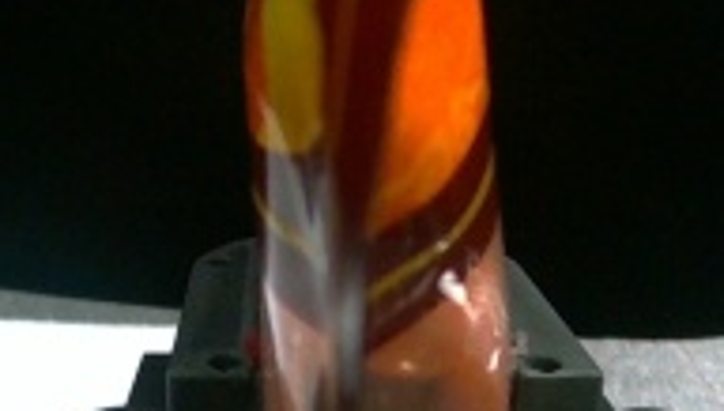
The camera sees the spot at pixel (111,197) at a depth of 0.988 metres.
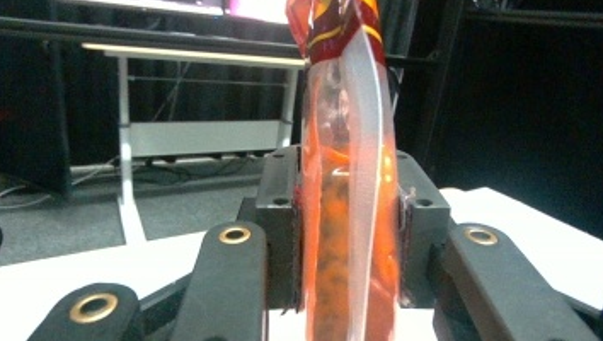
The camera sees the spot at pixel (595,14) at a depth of 1.046 metres.
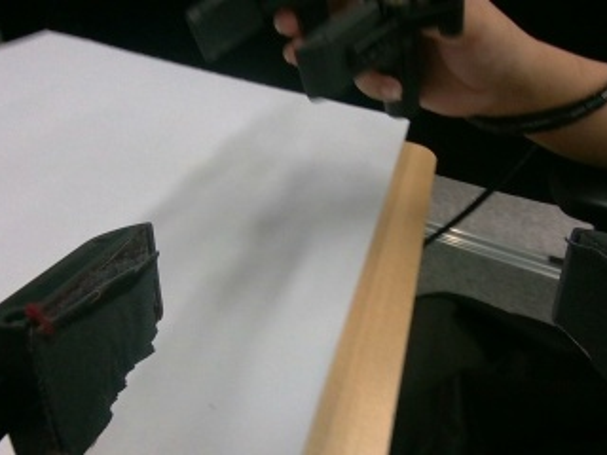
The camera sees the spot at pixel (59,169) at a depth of 0.348 metres.
